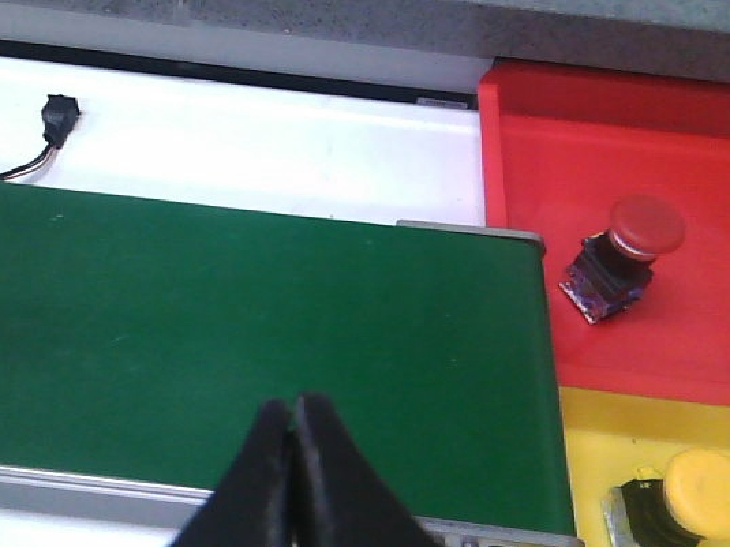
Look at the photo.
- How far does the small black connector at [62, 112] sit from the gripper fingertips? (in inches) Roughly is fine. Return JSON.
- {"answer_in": 16}
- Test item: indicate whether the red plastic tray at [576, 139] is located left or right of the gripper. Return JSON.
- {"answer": "right"}
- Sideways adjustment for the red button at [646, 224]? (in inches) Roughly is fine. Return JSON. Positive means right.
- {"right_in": 7}
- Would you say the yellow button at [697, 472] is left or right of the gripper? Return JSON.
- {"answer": "right"}
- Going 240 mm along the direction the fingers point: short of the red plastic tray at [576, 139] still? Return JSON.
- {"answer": true}
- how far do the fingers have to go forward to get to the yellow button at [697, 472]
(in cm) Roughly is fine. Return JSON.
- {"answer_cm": 13}
